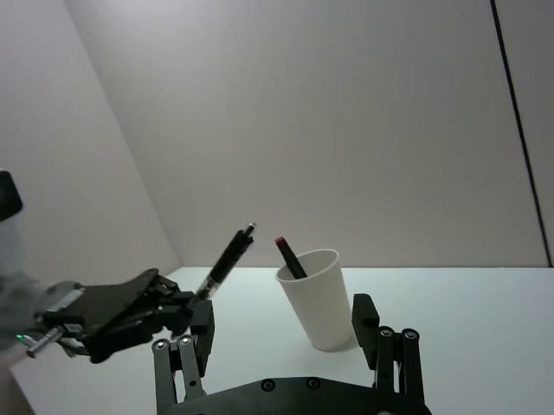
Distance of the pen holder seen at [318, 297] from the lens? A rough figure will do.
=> About 417 millimetres
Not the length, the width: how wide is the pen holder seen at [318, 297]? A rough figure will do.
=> About 70 millimetres
